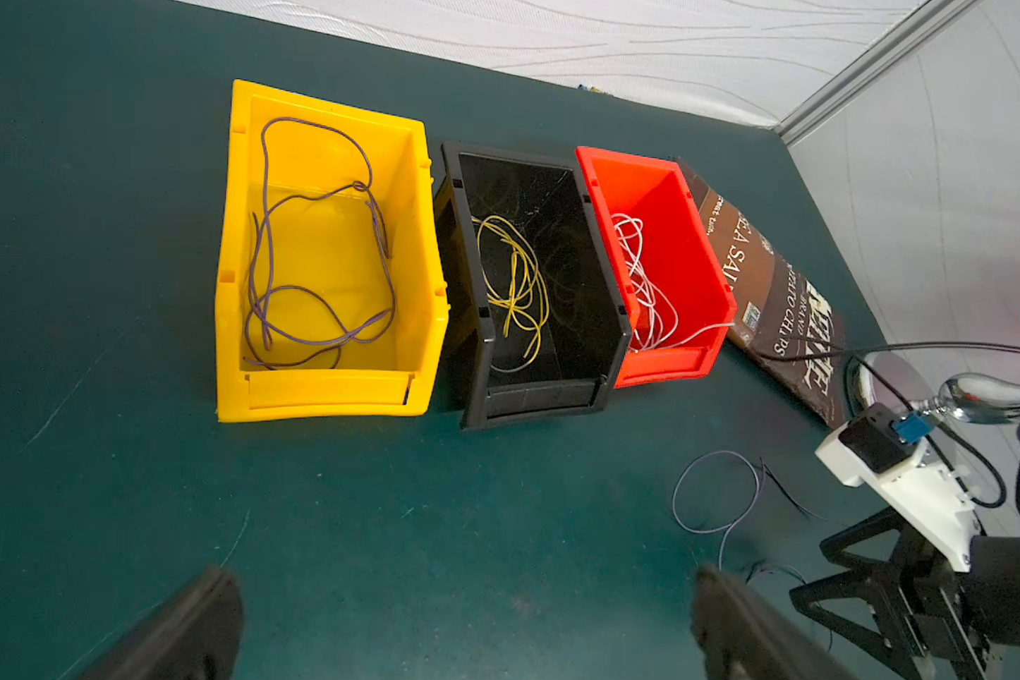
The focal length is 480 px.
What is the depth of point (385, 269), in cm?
35.3
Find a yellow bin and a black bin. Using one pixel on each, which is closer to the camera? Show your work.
Yellow bin: at (381, 377), depth ≈ 28.1 cm
Black bin: at (532, 189), depth ≈ 38.6 cm
Compare the depths: 28.1 < 38.6
Closer: yellow bin
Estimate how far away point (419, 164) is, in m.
0.313
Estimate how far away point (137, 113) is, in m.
0.329
